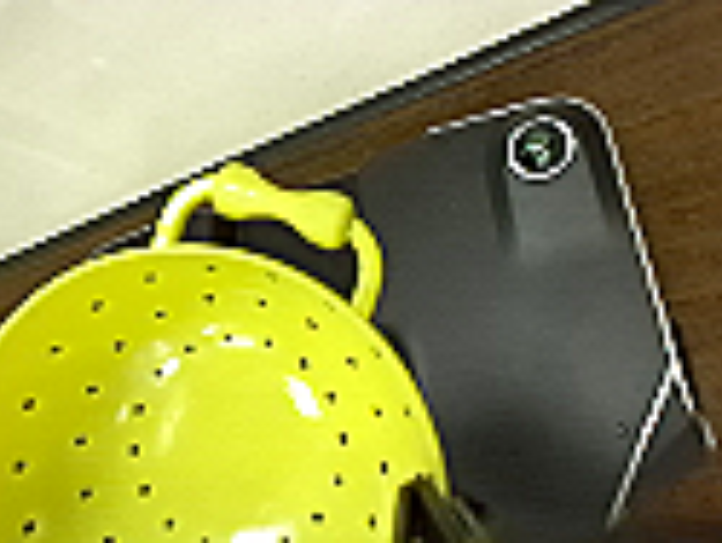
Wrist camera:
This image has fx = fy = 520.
Judging by depth only, is the surface at (574, 436) nearer to the viewer than the surface at (141, 470)?
=> No
Judging by depth only, is the surface at (493, 493) nearer to the viewer than the surface at (245, 118)?
=> Yes
Estimate the camera's range to the surface at (436, 291). (Unit: inches)
=> 17.9 in
At what distance from the camera does the surface at (540, 147) appear? (Unit: inches)
=> 17.1 in
